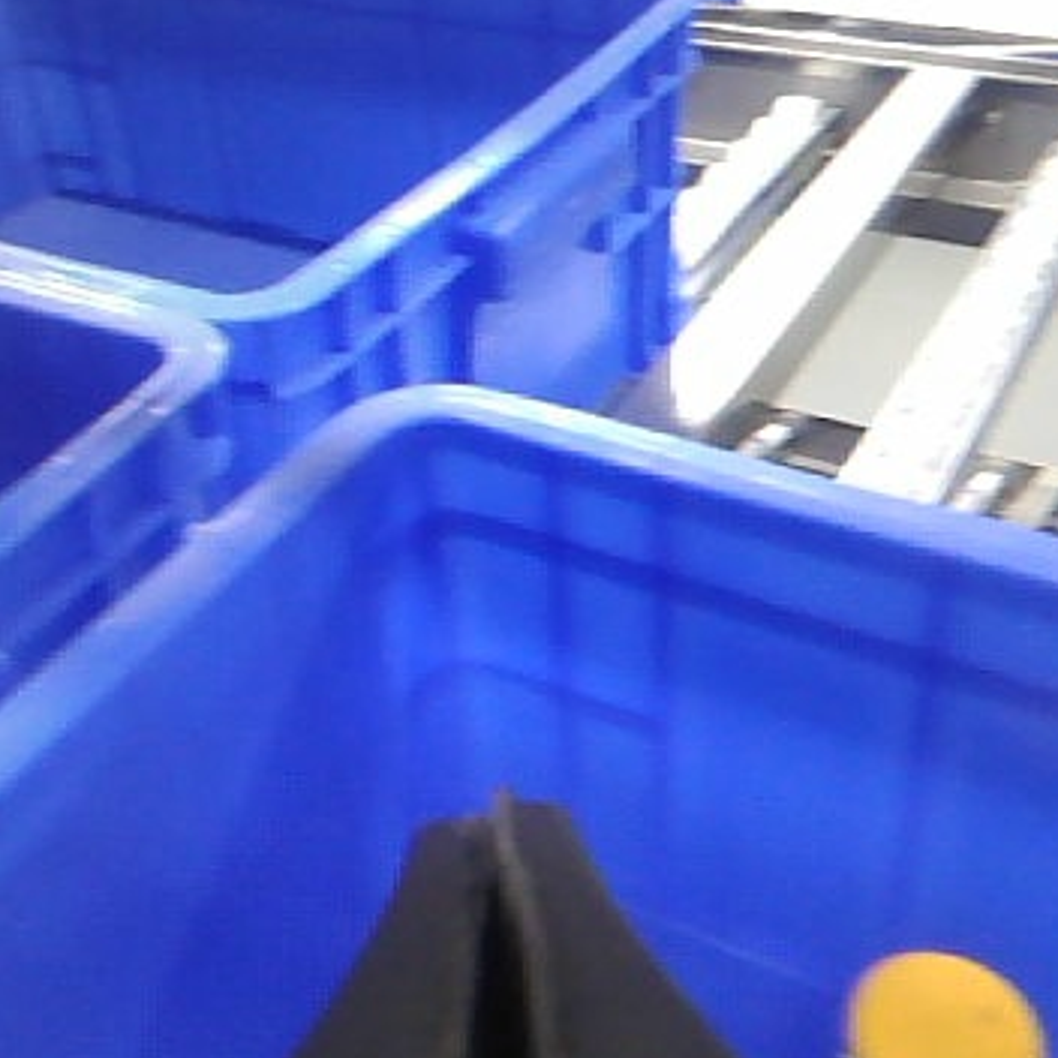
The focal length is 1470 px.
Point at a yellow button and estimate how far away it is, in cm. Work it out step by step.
Location: (945, 1035)
Endpoints: (849, 1042), (1044, 1042)
Size in pixels = 1044 - 849 = 195 px
Physical size ≈ 3.7 cm
Depth = focal length * physical size / size in pixels = 1470 * 3.7 / 195 = 27.9 cm
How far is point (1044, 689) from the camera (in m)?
0.299
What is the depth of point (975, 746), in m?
0.316
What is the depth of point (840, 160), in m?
0.764
